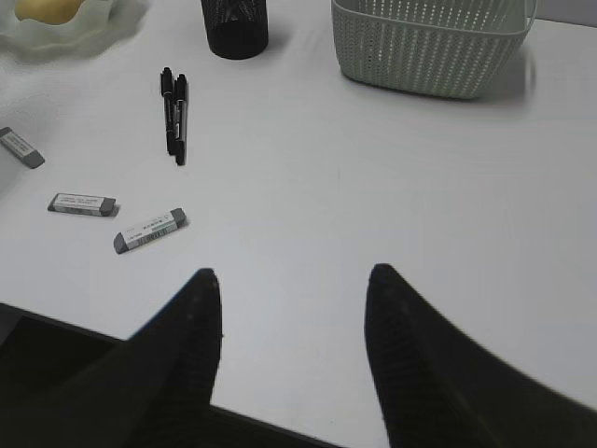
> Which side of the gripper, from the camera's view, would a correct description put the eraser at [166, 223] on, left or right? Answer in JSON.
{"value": "left"}
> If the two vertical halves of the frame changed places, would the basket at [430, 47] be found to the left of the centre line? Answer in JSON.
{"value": "yes"}
